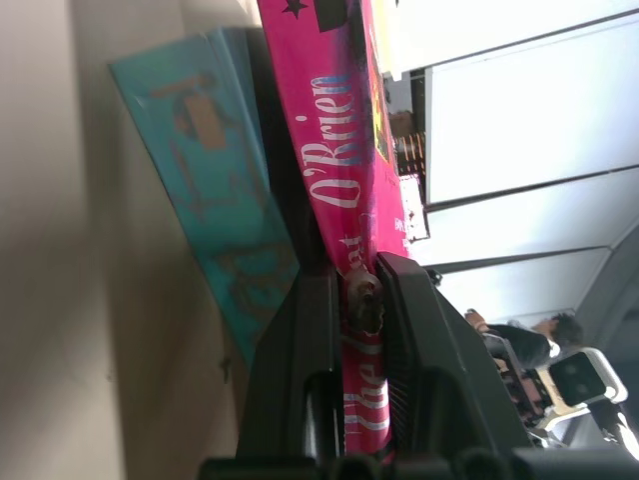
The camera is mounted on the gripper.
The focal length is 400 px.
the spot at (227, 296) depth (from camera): 12.9 centimetres
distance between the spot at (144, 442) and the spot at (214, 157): 7.3 centimetres
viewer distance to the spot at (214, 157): 10.8 centimetres
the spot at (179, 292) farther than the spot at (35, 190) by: 3.8 centimetres
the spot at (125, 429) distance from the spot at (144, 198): 5.6 centimetres
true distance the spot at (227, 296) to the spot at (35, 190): 6.6 centimetres
